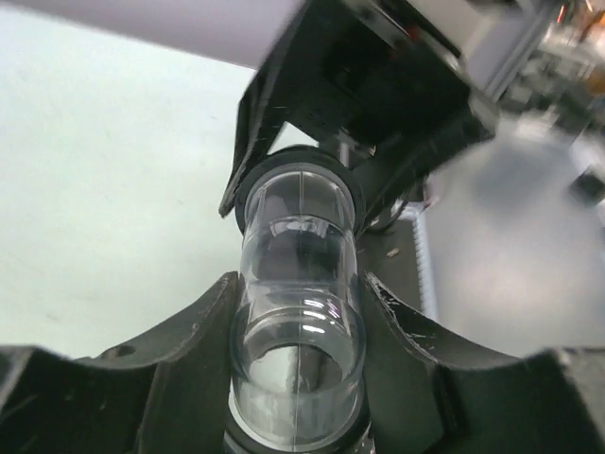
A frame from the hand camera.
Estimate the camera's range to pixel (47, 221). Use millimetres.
approximately 419 millimetres
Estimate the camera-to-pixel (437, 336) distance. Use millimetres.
approximately 84 millimetres
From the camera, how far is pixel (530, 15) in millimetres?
approximately 637 millimetres
